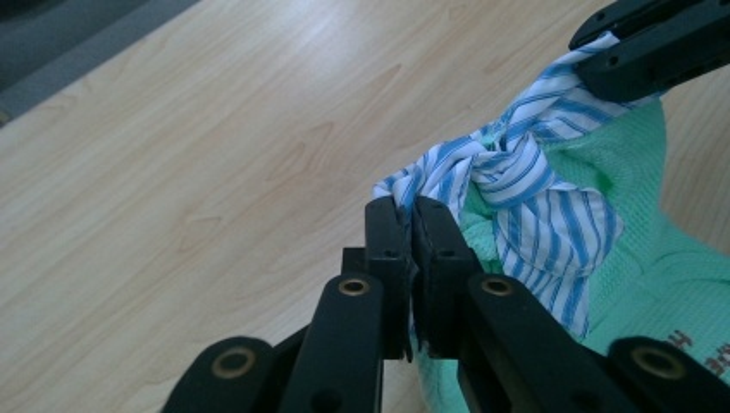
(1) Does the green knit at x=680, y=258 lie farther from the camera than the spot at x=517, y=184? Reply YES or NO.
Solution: YES
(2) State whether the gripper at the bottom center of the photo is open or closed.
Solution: The gripper is closed, with its jaws pinched together.
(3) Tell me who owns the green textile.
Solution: The photo can't show who owns the green textile, so I can't tell.
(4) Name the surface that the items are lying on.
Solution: A light wood-grain surface
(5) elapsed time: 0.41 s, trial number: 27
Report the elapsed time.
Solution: The elapsed time is 0.41 s.
